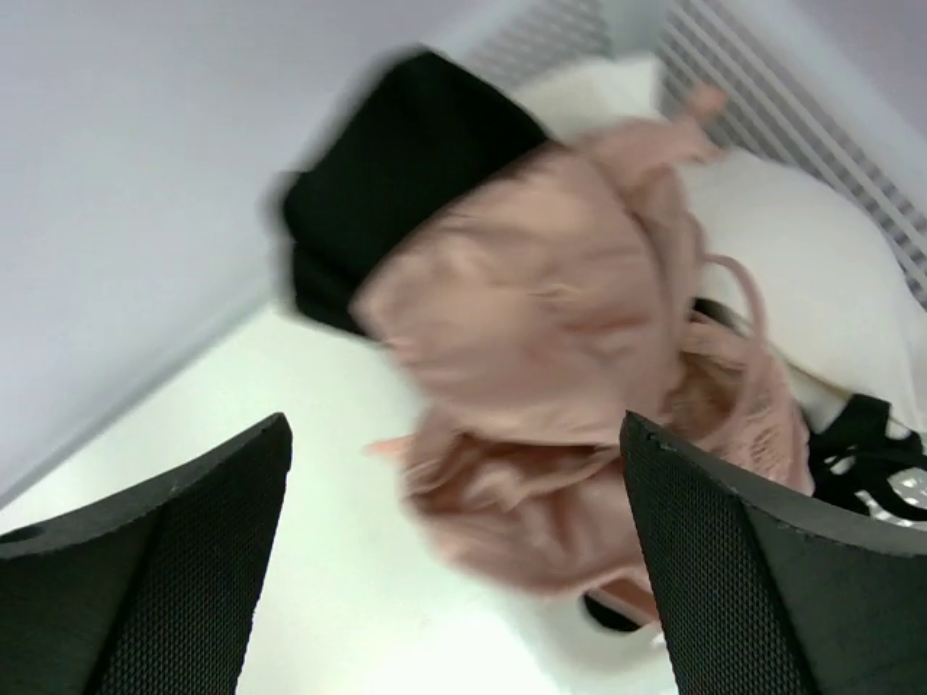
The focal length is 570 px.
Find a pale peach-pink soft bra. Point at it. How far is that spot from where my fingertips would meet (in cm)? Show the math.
Where the fingertips would meet: at (453, 428), depth: about 14.9 cm
Pale peach-pink soft bra: at (536, 310), depth: about 25.1 cm
Forward = object depth - fingertip depth = 25.1 - 14.9 = 10.2 cm
Right of the fingertips: about 3.5 cm
Down from the fingertips: about -3.8 cm
Distance = sqrt(forward^2 + right^2 + down^2) = sqrt(10.2^2 + 3.5^2 + (-3.8)^2) = 11.4 cm
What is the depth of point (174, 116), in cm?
31.4
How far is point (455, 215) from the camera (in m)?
0.262
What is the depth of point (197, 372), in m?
0.508
